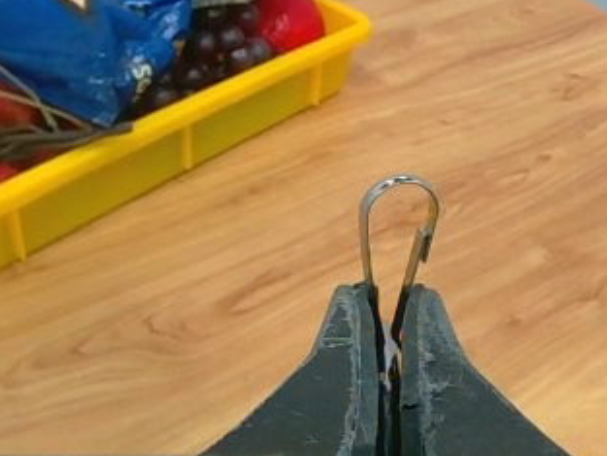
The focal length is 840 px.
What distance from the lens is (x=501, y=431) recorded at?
0.08m

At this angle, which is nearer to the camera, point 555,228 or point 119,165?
point 119,165

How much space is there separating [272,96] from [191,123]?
8.0 cm

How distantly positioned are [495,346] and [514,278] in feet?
0.21

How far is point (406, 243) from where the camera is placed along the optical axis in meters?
0.54

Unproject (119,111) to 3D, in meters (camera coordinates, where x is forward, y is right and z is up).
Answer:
(0.521, -0.109, 0.071)

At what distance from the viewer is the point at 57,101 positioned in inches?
18.99

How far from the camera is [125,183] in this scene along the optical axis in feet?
1.74

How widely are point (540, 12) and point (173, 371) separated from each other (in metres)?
0.56

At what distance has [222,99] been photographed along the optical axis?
54.2 centimetres

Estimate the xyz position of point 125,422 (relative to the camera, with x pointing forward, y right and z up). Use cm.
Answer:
(42.7, -8.6, -9.5)

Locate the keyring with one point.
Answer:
(400,214)

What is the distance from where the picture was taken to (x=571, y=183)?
606 millimetres

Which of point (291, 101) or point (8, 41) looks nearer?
point (8, 41)

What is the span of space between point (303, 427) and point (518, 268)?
46.7 centimetres

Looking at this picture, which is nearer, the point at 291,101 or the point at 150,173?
the point at 150,173

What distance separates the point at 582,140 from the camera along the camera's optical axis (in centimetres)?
65.1

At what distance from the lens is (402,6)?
0.80 meters
